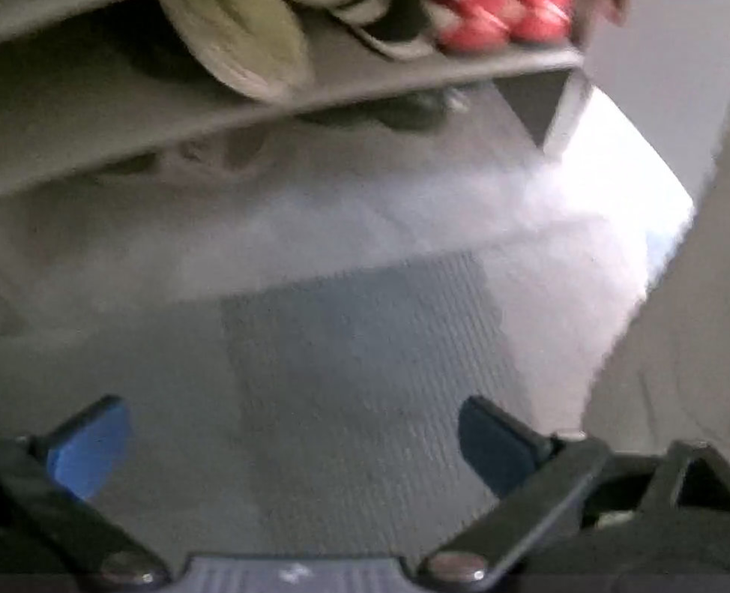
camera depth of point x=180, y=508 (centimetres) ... 47.9
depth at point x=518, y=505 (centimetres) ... 7.8
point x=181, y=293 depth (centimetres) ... 59.1
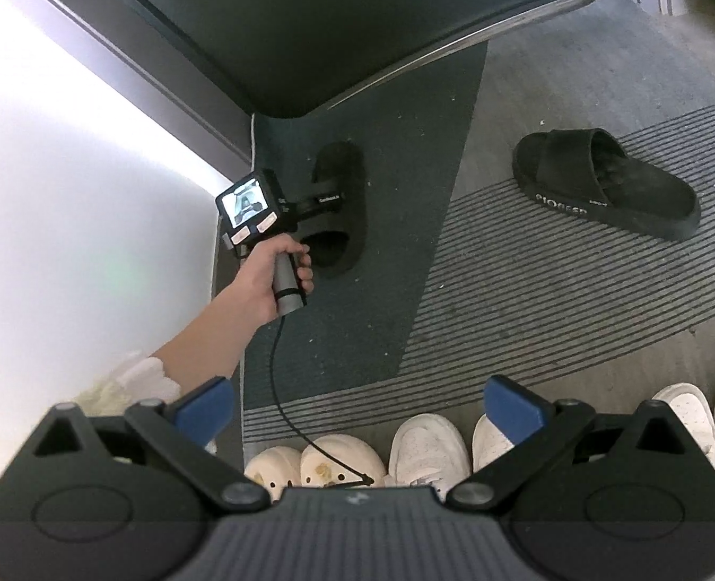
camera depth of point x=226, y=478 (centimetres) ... 6.4
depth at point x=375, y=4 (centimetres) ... 62.1
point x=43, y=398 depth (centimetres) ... 34.7
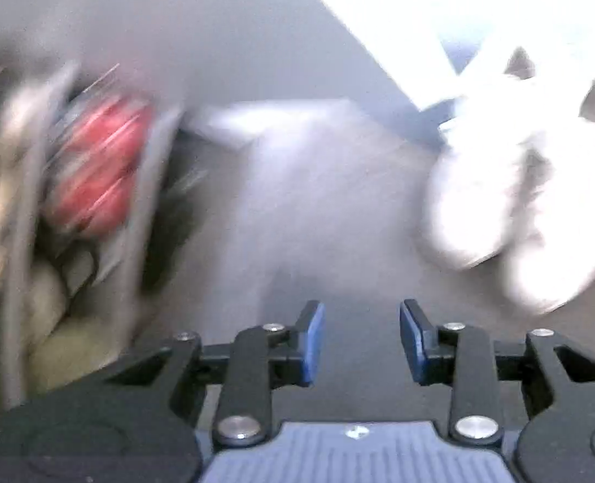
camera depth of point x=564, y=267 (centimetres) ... 32.7
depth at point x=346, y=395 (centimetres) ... 46.8
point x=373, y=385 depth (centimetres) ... 45.2
